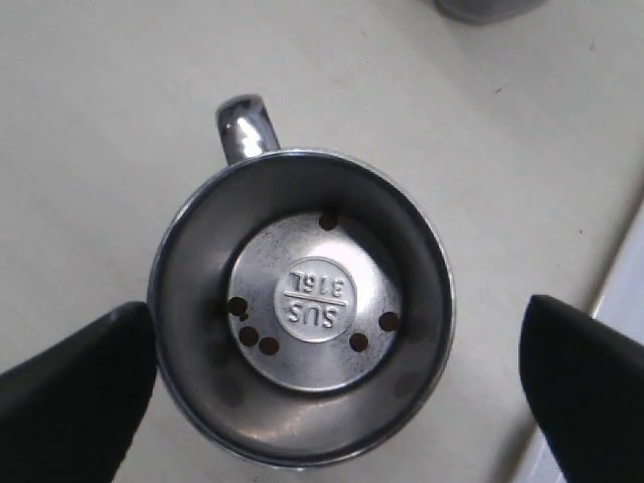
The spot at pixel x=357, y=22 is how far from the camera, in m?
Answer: approximately 0.228 meters
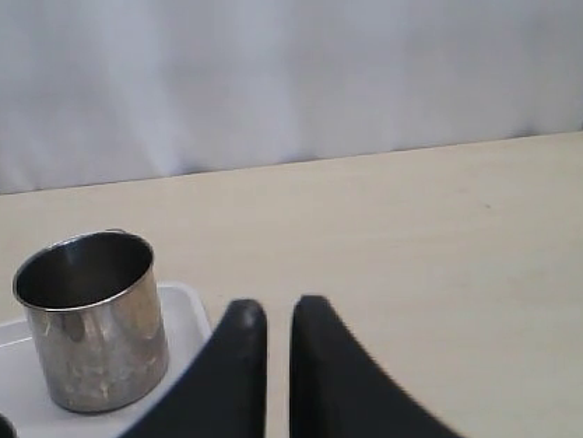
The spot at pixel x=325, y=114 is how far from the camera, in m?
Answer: approximately 0.710 meters
